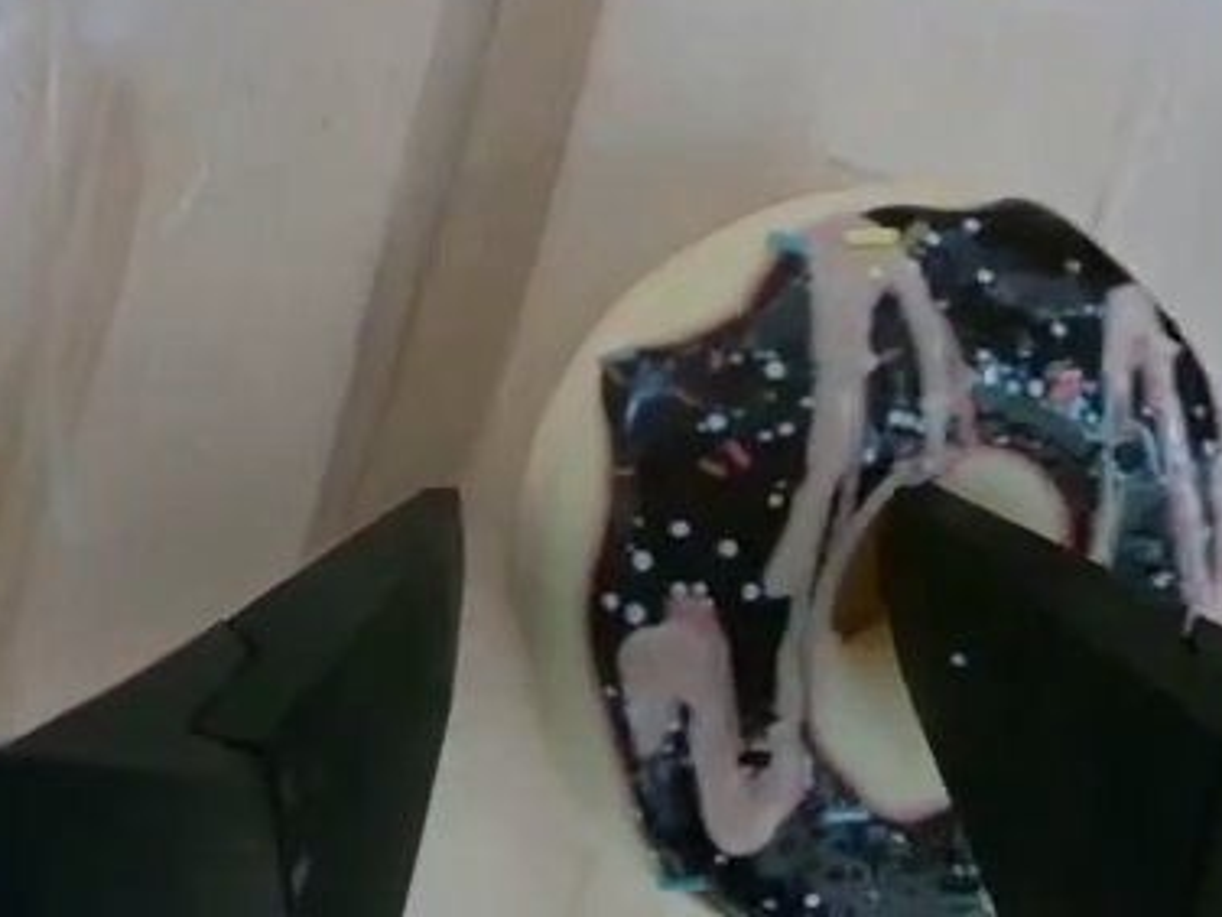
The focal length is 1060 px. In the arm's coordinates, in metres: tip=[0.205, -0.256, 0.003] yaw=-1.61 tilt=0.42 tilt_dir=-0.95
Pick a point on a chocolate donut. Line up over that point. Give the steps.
Chocolate donut: at (661, 691)
Going straight down, the gripper lands at: (686, 525)
Gap right in the picture ≈ -0.010 m
Gap up in the picture ≈ -0.009 m
Picture right, in the arm's axes = (cos(yaw), sin(yaw)) = (cos(-1.61), sin(-1.61)) = (-0.039, -0.999)
Picture up, in the arm's axes = (-sin(yaw), cos(yaw)) = (0.999, -0.039)
Move = gap right * picture right + gap up * picture up = -0.010 * (-0.039, -0.999) + (-0.009) * (0.999, -0.039) = (-0.009, 0.010) m
Goal = tip + move = (0.205, -0.256) + (-0.009, 0.010) = (0.196, -0.246) m
Distance to move = sqrt((-0.009)^2 + 0.010^2) = 0.013 m
Already lined up (within 0.02 m)? 0.013 < 0.02, so yes
